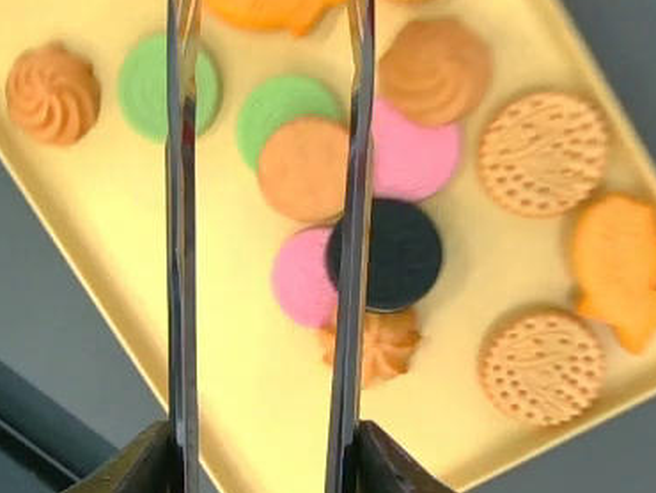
<question>Distance from the black cookie near <405, 266> to the orange swirl cookie near <50, 86>?</question>
<answer>about 16.6 centimetres</answer>
<question>From this photo, how wide is the orange swirl cookie near <50, 86>?</question>
<answer>about 4.1 centimetres</answer>
